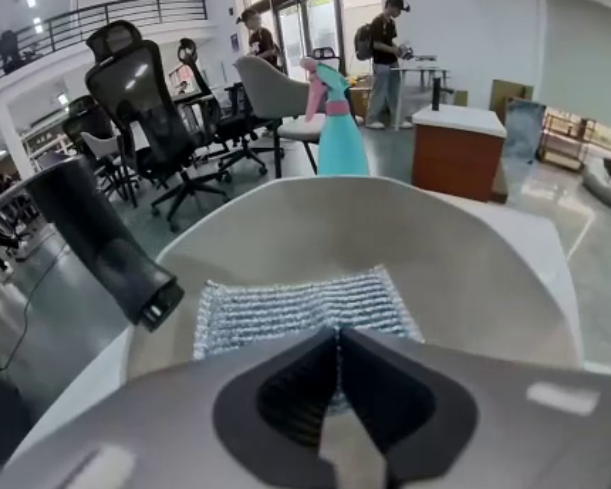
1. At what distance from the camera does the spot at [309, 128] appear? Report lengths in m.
The distance between the lens and the spot at [309, 128] is 0.935 metres.
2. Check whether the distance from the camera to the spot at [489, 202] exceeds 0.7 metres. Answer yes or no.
yes
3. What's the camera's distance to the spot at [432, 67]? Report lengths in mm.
From the viewpoint of this photo, the spot at [432, 67] is 1567 millimetres away.
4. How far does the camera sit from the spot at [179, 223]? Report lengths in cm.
Measured from the camera, the spot at [179, 223] is 135.0 centimetres away.
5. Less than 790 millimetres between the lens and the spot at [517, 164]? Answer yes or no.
no
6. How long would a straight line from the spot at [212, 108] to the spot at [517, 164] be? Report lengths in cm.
Straight-line distance, the spot at [212, 108] to the spot at [517, 164]: 348.9 centimetres.
